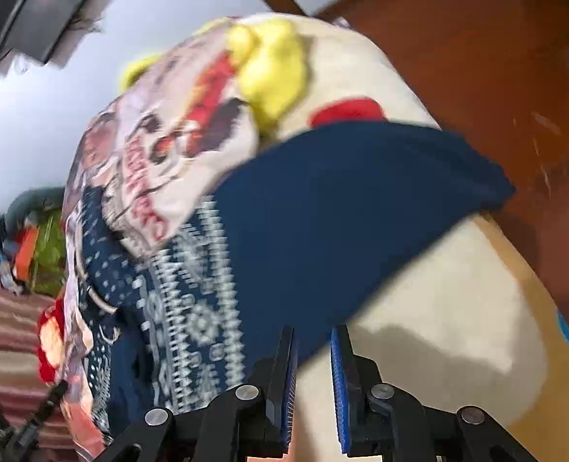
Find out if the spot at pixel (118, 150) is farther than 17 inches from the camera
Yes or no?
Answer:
yes
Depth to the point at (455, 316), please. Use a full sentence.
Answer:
The point at (455, 316) has a depth from the camera of 5.2 inches.
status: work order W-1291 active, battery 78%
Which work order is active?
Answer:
The active work order is W-1291.
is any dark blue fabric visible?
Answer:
Yes, there is.
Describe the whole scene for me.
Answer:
A dark navy cloth with a white-patterned section is spread over a pale surface, with a printed fabric and something yellow near the top. The black gripper's fingers reach in from the bottom edge. A reddish-brown surface shows at the upper right.
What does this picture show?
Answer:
A wrist or gripper camera view of black gripper fingers in front of a navy cloth with white patterning, lying on a pale surface among other fabrics.
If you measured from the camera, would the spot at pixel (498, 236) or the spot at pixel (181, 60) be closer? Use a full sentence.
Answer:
In this photo, of the spot at pixel (498, 236) and the spot at pixel (181, 60), the one closer to the camera is the spot at pixel (498, 236).
